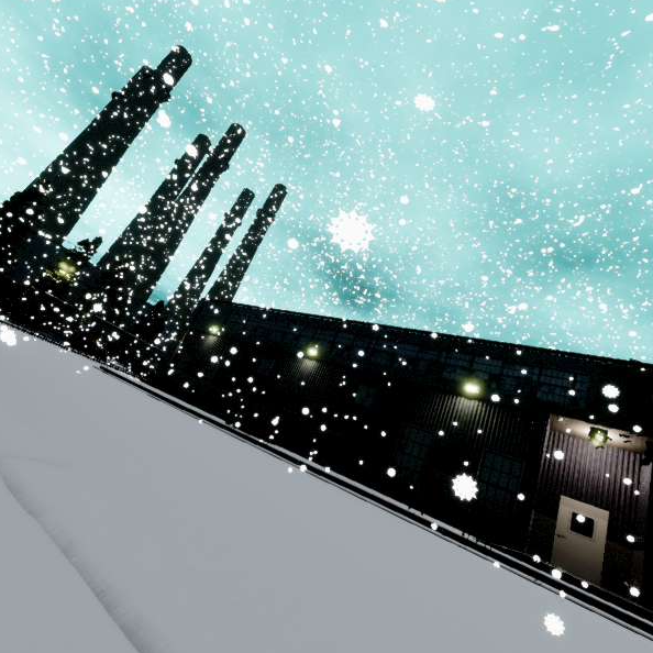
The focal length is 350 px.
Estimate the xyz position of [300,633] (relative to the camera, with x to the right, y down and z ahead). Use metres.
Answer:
(-0.12, 1.46, 1.68)

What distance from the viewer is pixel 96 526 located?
46.2 inches

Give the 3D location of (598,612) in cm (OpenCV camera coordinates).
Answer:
(628, 662, 813)

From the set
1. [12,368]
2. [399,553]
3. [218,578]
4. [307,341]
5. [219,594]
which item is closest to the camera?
[219,594]

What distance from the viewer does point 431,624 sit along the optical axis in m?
2.59

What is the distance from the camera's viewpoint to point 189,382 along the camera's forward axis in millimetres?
24975

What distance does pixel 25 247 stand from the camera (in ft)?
176

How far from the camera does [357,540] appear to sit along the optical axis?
4470mm

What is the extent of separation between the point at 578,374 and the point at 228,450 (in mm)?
13603

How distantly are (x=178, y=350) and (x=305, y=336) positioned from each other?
11639mm

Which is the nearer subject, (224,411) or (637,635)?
(637,635)

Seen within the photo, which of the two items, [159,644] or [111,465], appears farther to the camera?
[111,465]

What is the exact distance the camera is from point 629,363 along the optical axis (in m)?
13.1

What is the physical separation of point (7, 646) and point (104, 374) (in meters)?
23.3

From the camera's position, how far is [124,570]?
987 mm

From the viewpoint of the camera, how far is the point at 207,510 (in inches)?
117

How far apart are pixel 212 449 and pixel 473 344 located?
13051 mm

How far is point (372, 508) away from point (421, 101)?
10047 millimetres

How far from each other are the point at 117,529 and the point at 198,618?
1.67 feet

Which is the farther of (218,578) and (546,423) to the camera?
(546,423)

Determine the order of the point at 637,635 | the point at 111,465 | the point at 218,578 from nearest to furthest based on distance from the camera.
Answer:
the point at 218,578, the point at 111,465, the point at 637,635

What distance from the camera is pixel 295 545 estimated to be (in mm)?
3083

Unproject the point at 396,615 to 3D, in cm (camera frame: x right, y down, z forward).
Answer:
(49, 202, 246)
